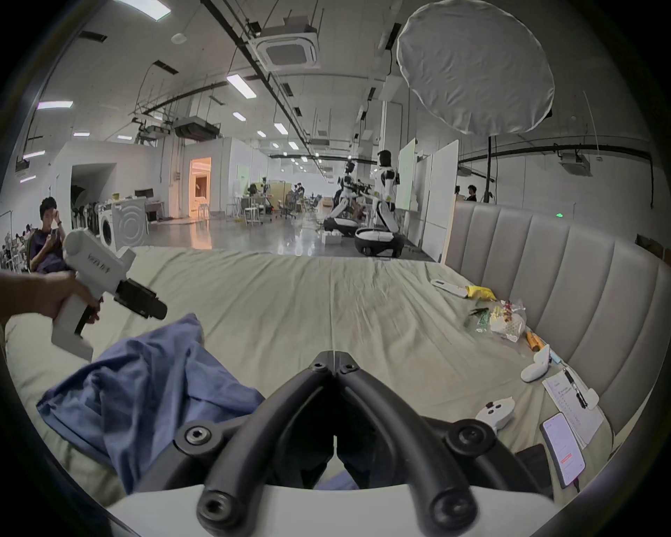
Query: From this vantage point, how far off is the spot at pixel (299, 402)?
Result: roughly 6.5 centimetres
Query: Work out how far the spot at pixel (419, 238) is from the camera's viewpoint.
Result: roughly 342.7 centimetres
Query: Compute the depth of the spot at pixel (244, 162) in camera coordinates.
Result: roughly 623.3 centimetres
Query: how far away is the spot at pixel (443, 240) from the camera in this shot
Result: roughly 243.5 centimetres
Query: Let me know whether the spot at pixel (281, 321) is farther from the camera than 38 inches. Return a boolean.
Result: false
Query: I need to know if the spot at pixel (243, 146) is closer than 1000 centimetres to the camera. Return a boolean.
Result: true
